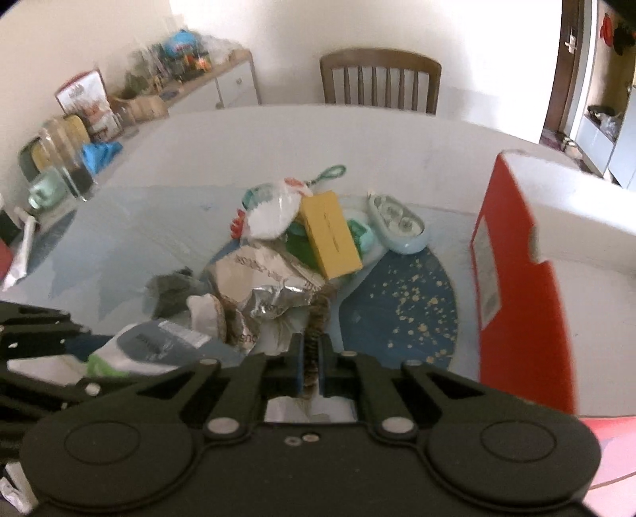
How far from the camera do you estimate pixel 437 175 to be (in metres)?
0.357

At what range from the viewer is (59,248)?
36.5cm

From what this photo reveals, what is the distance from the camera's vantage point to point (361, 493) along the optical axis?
0.038 meters

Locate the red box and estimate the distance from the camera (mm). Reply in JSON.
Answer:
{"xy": [517, 286], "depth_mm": 158}

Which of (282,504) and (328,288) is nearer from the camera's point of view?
(282,504)

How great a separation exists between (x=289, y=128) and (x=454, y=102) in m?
0.914

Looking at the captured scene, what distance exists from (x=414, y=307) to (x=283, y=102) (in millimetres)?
1253

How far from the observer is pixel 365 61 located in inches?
34.75

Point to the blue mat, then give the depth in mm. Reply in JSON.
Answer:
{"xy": [402, 302], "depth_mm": 246}

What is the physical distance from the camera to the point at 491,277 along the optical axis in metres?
0.208

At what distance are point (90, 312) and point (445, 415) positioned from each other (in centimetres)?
36.2

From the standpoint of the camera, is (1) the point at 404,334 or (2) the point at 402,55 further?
(2) the point at 402,55

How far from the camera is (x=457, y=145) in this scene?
0.406 metres

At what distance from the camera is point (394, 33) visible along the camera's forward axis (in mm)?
821

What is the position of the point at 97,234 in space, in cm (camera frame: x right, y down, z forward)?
(-33.1, -5.6, 36.6)

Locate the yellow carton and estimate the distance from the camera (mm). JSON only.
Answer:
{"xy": [330, 235], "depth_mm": 242}

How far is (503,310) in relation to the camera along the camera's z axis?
0.577 ft

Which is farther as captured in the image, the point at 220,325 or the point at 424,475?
the point at 220,325

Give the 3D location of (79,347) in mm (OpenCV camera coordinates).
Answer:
(-140, 46, 133)

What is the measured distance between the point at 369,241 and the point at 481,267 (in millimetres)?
109
